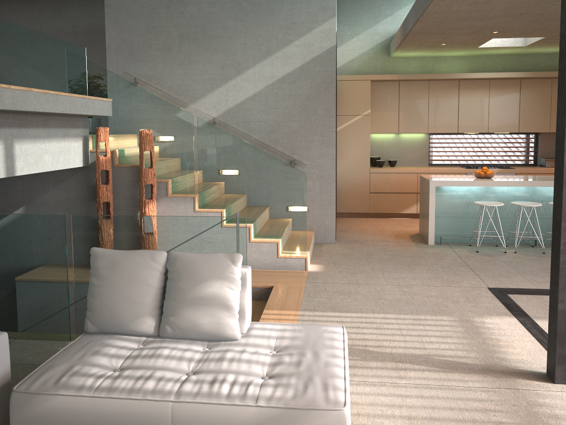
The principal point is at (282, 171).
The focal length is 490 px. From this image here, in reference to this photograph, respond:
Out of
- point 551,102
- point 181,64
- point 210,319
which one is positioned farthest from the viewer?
point 551,102

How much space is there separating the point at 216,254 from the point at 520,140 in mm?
8025

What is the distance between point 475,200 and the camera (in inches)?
269

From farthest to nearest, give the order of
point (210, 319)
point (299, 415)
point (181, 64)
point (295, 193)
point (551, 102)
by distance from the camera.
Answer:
point (551, 102) → point (181, 64) → point (295, 193) → point (210, 319) → point (299, 415)

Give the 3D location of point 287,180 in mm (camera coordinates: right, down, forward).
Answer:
(54, 105, 5589)

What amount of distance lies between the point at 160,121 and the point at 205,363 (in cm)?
369

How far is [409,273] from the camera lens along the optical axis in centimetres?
546

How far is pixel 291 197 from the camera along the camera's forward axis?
5.60 meters

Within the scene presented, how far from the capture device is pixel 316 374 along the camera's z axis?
7.81 ft

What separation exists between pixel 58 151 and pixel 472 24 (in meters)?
5.26

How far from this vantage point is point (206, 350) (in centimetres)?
275

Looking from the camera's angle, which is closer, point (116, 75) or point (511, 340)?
point (511, 340)

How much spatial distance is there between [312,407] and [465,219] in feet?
17.5

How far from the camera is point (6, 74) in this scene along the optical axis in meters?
4.17

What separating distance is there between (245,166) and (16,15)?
24.0 ft

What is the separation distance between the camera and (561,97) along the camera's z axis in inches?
117

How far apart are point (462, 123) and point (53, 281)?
24.0 feet

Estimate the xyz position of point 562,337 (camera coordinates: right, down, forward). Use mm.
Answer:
(1737, 1030, 3036)

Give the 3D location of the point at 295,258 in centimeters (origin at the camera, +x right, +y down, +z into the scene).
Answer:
(14, 99, 557)

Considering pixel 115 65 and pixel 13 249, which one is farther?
pixel 115 65

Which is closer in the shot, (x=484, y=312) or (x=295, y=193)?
(x=484, y=312)

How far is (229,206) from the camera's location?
5693mm

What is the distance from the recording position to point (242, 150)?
18.4 ft
